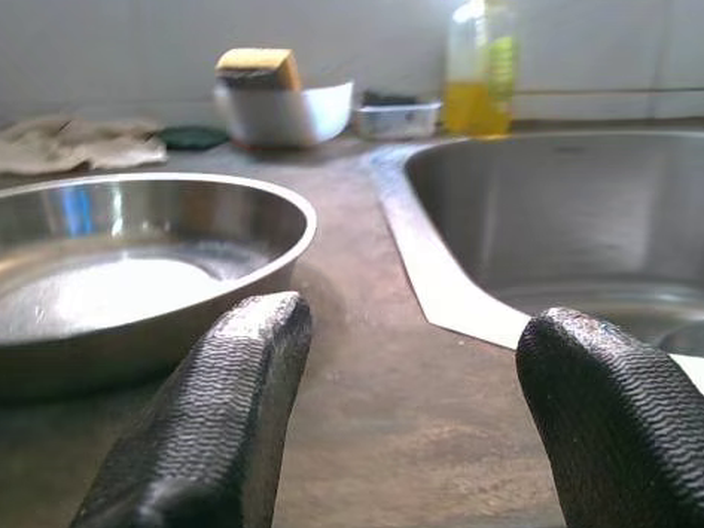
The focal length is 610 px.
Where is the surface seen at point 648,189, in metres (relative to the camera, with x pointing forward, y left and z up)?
(0.650, -0.326, 0.082)

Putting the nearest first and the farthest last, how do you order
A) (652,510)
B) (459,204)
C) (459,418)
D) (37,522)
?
(652,510), (37,522), (459,418), (459,204)

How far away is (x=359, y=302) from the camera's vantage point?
0.267 meters

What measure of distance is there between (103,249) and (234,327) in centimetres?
26.3

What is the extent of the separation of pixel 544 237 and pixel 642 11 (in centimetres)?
27.5

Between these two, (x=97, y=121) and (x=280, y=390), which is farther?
(x=97, y=121)

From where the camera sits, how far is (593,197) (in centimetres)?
65.4

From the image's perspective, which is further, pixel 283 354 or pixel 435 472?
pixel 435 472

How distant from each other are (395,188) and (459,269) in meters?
0.162

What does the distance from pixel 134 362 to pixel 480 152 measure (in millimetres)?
486

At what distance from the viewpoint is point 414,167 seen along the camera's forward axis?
55.0cm

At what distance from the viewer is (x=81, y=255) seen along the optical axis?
31.4cm

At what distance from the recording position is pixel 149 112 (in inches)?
26.12

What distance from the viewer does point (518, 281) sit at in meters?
0.668

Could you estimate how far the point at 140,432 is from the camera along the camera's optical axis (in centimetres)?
6.5

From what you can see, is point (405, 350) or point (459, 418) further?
point (405, 350)

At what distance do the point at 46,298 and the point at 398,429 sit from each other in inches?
7.03

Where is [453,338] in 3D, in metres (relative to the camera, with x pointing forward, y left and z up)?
(0.234, -0.040, -0.029)

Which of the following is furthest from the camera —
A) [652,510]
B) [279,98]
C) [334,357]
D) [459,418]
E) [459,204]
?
[459,204]

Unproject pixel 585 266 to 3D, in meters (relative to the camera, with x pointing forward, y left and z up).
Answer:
(0.679, -0.267, -0.003)

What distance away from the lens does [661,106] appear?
0.694 metres

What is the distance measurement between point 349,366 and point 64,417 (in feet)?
0.310

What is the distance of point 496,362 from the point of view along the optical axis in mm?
217
